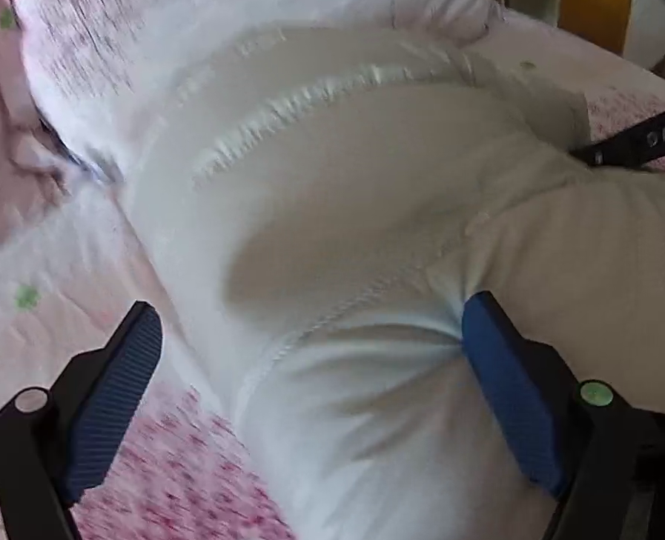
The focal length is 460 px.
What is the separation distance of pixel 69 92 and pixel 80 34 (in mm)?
51

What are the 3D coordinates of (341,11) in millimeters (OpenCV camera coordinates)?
(10, -226, 354)

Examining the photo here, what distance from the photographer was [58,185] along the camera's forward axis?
0.360 m

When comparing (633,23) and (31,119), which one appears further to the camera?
(633,23)

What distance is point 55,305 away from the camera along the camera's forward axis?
0.942 ft

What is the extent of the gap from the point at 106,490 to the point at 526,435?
21.8 cm

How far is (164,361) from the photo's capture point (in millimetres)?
255

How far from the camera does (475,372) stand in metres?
0.108

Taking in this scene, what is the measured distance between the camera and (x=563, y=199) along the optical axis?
14.2 centimetres

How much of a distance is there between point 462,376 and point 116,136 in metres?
0.347

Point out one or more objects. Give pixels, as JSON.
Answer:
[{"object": "bulky beige padded jacket", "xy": [390, 226]}]

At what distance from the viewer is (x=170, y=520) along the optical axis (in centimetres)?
19.5

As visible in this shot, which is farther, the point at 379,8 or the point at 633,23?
the point at 633,23

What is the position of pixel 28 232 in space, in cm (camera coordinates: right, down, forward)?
(-26.8, -2.2, 33.7)

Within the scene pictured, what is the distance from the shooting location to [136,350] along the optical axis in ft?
0.321

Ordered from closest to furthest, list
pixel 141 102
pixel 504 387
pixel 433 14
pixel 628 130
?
1. pixel 504 387
2. pixel 628 130
3. pixel 141 102
4. pixel 433 14

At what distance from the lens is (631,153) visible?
0.174 meters

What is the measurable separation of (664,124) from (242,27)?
0.316m
